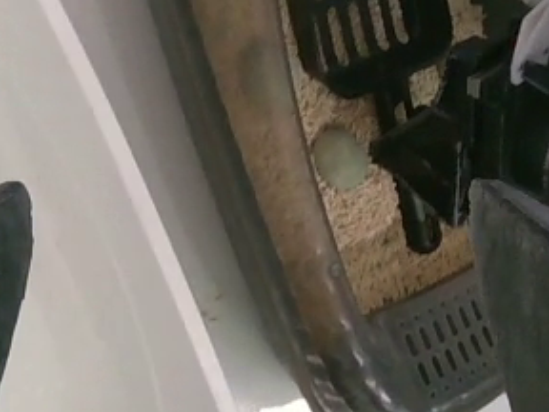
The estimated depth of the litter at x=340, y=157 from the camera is 42.0 cm.
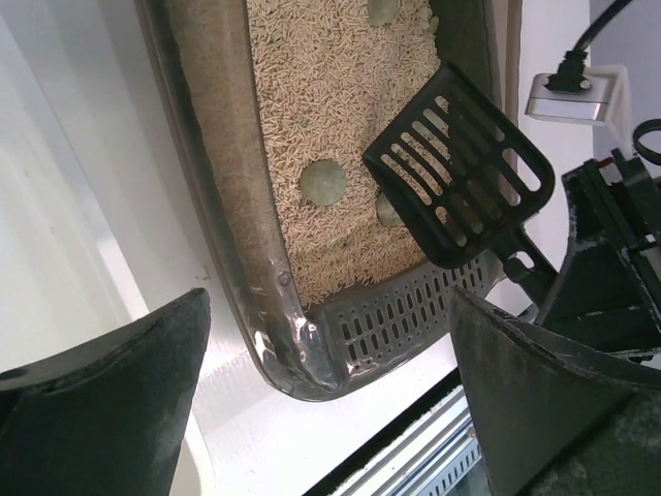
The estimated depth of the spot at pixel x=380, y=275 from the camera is 36.8 cm.
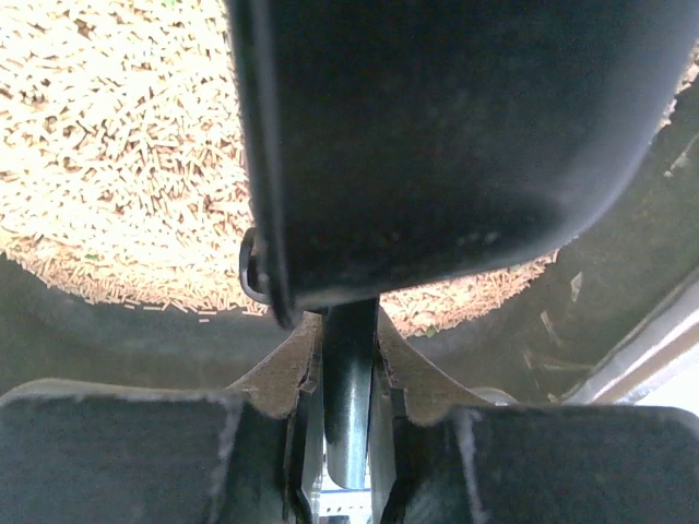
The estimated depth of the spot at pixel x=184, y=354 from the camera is 22.5 cm.
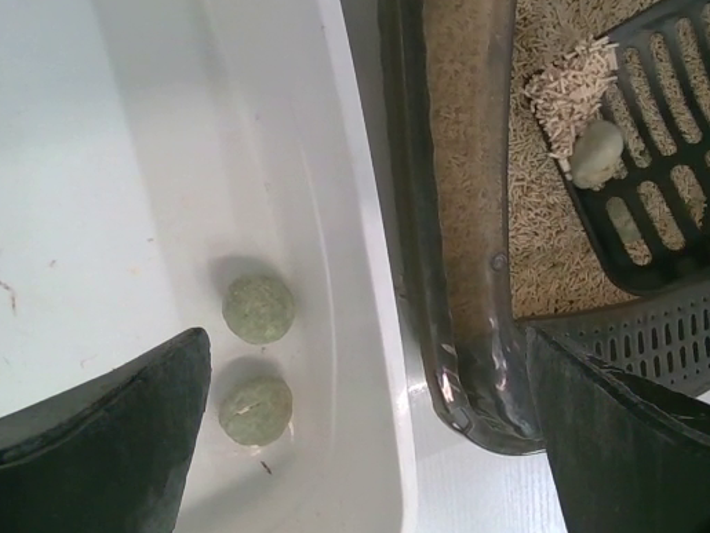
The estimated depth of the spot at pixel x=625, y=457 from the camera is 8.9 cm.
